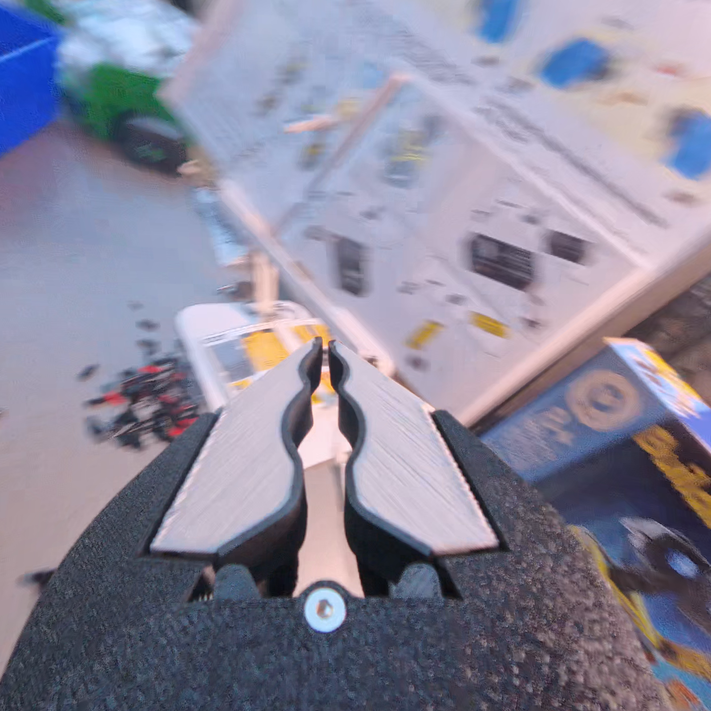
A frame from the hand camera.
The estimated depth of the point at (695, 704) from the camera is 9.2 inches.
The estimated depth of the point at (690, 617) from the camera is 9.4 inches.
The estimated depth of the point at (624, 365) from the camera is 11.1 inches.
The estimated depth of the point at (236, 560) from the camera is 2.3 inches.
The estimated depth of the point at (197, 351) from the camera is 14.6 inches.
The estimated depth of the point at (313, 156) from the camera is 10.3 inches.
